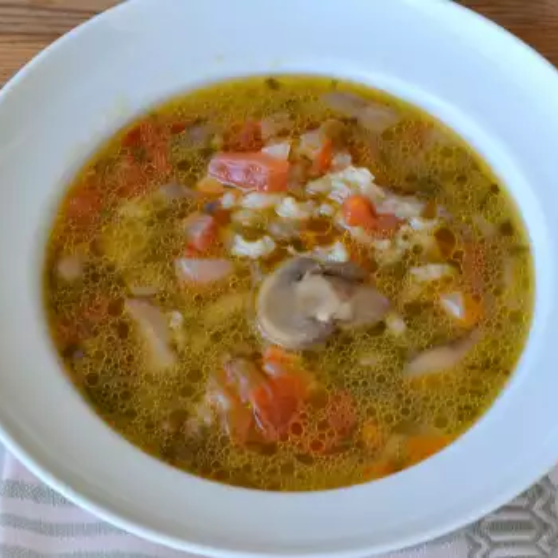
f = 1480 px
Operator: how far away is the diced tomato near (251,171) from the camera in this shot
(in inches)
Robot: 19.4 in
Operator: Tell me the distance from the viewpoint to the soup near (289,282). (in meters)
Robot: 0.469 m
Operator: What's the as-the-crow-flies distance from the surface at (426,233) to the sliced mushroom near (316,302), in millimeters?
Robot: 46 mm
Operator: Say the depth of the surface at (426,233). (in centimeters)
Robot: 48.4 cm
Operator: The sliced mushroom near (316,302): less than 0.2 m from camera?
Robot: no
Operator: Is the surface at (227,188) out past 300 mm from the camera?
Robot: yes
